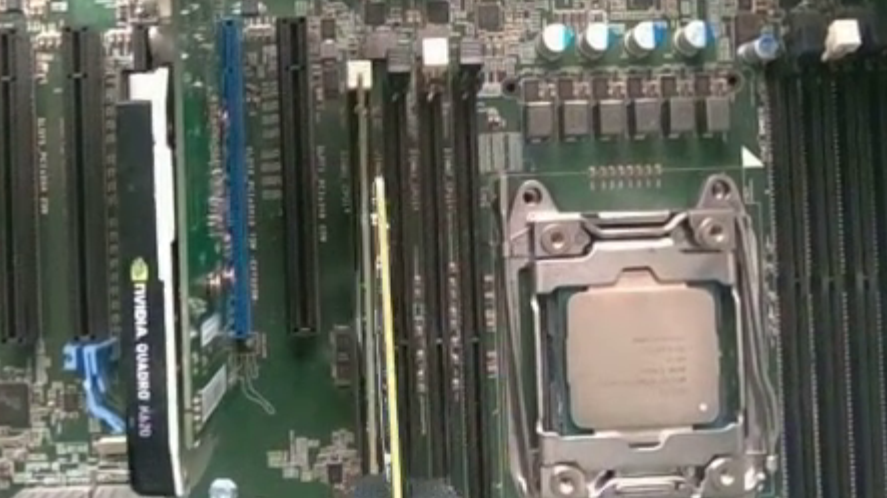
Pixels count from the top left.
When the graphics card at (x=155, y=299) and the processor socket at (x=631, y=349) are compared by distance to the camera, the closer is the graphics card.
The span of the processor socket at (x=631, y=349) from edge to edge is 4.4 centimetres.
